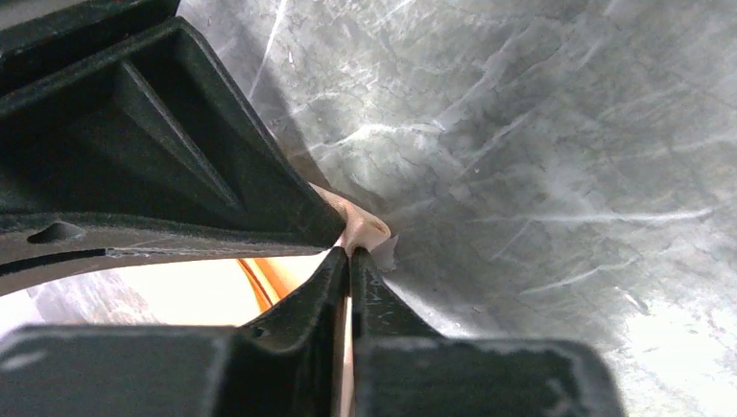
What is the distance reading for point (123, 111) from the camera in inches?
4.25

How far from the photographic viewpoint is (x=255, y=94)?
16.0 cm

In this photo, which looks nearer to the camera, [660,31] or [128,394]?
[128,394]

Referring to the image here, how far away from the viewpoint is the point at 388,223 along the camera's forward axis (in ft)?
0.462

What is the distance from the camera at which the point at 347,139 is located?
0.139 meters

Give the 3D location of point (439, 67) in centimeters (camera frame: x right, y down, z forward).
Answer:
(1.9, -3.8, 11.2)

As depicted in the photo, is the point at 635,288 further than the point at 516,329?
No

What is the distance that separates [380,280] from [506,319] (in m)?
0.044

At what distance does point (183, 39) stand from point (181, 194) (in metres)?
0.044

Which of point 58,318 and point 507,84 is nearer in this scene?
point 507,84

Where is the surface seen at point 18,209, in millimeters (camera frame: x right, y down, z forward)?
(-70, 0, 82)

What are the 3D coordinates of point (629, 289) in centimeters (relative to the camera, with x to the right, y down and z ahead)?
(6.4, 2.0, 10.1)

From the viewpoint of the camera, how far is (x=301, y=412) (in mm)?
57

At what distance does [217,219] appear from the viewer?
0.375ft

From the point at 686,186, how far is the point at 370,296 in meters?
0.072

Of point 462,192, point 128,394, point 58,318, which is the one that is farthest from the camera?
point 58,318

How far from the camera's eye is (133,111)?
0.353ft

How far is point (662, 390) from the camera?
0.104m

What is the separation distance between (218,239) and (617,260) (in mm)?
102

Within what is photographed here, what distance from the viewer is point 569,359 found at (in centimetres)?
3.3

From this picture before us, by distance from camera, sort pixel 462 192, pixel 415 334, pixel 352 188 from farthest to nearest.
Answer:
pixel 352 188 > pixel 462 192 > pixel 415 334

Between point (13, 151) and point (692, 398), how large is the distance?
16.7 cm

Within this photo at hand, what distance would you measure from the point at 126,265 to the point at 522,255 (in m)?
0.111
